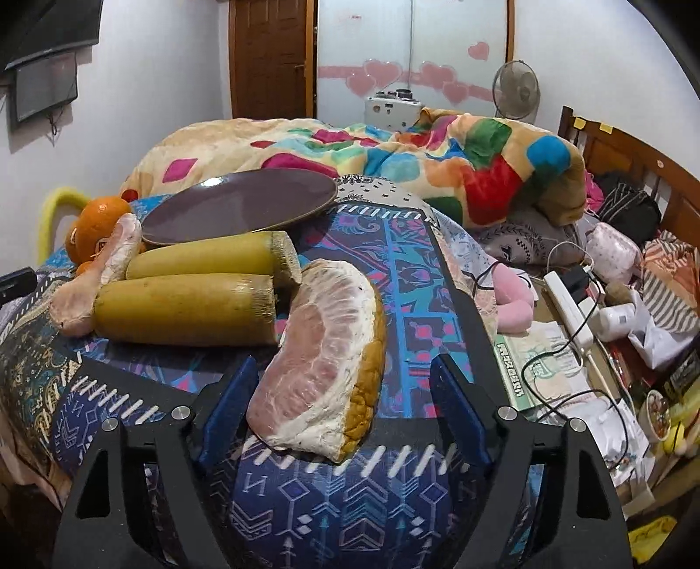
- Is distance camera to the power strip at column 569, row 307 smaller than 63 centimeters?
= Yes.
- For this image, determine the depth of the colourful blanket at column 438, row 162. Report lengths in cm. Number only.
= 51.2
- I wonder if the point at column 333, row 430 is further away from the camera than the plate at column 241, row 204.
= No.
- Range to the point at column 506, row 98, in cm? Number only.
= 107.6
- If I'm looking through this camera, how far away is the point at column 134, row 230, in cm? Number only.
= 14.2
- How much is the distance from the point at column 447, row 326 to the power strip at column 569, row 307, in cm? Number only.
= 42.4
